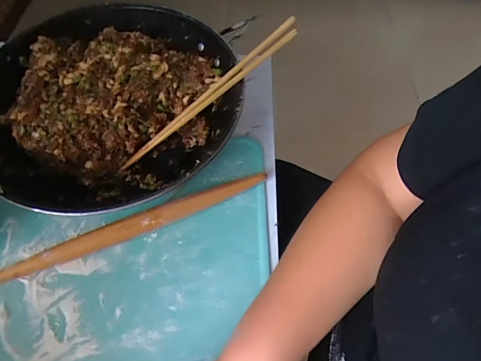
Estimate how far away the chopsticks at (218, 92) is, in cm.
42.4
